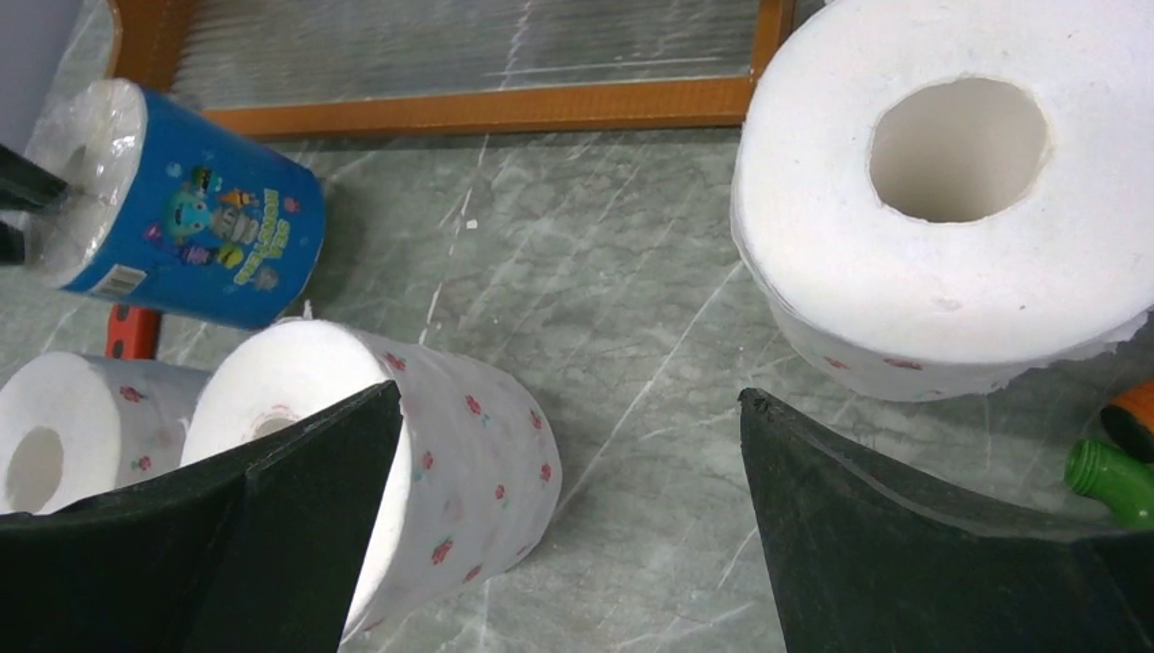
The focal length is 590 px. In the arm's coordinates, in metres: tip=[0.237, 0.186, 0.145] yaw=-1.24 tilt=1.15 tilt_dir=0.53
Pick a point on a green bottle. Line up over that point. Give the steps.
Green bottle: at (1108, 476)
Going straight down, the gripper lands at: (692, 428)
Offset right in the image ≈ 0.145 m
Offset up in the image ≈ -0.020 m
Image right, in the arm's axes = (cos(yaw), sin(yaw)) = (cos(-1.24), sin(-1.24)) = (0.325, -0.946)
Image up, in the arm's axes = (-sin(yaw), cos(yaw)) = (0.946, 0.325)
Move = offset right × image right + offset up × image up = 0.145 × (0.325, -0.946) + (-0.020) × (0.946, 0.325) = (0.028, -0.144) m
Goal = tip + move = (0.237, 0.186) + (0.028, -0.144) = (0.265, 0.042) m
Distance to move = √(0.028² + (-0.144)²) = 0.147 m
Lined up already (within 0.02 m)? 0.147 ≥ 0.02, so no
